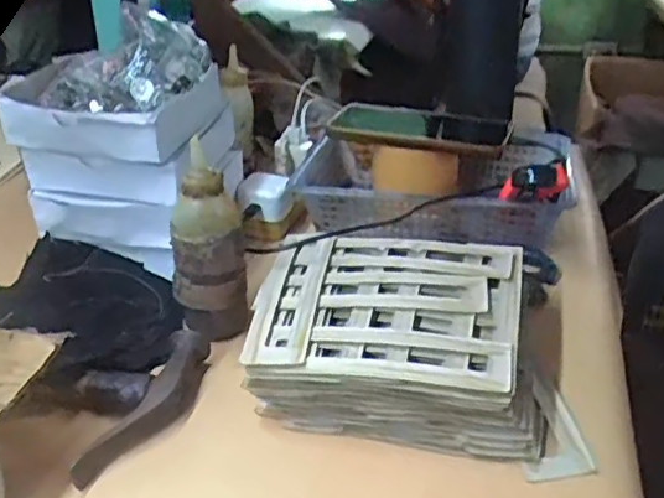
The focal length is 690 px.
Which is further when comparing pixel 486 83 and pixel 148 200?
pixel 486 83

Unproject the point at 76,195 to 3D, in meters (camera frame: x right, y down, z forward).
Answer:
(-0.200, -0.042, 0.544)

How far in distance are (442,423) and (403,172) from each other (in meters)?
0.294

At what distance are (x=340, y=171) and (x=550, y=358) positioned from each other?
0.356 meters

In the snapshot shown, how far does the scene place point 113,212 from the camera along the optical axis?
21.29 inches

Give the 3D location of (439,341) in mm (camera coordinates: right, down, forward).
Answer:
(66, 57, 423)

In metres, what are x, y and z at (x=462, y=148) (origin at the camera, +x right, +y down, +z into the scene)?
(0.117, -0.090, 0.620)

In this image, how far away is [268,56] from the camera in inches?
34.07

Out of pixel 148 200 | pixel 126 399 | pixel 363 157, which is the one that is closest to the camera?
pixel 126 399

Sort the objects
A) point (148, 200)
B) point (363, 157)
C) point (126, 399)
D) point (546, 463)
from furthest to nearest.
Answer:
point (363, 157) > point (148, 200) > point (126, 399) > point (546, 463)

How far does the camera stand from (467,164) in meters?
0.637

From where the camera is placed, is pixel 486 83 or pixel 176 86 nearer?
pixel 176 86

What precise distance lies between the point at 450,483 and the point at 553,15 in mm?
1957

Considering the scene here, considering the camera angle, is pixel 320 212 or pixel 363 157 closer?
pixel 320 212

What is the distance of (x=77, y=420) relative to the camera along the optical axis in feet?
1.440

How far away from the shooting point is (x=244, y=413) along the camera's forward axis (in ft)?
1.462

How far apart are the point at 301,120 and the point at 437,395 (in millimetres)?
364

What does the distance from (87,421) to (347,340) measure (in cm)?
17.3

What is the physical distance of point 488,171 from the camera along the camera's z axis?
0.701 m

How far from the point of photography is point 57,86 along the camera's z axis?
52.7cm

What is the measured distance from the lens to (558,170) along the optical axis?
0.508m

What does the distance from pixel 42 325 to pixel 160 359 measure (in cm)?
10.5

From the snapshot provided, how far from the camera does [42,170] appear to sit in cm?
54.3
